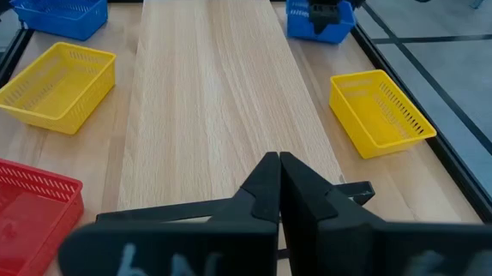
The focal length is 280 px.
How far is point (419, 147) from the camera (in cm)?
47.5
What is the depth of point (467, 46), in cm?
218.3
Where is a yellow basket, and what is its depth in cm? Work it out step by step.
Location: (51, 97)
Edges: (26, 123), (86, 48)
Span in pixels = √((86 − 26)² + (123 − 48)²) = 96 px
True span ≈ 15.5 cm
Depth = focal length × true span ÷ span in pixels = 280 × 15.5 ÷ 96 = 45.2 cm
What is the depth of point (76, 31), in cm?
56.2
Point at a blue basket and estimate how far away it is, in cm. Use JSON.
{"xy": [72, 9], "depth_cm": 63.6}
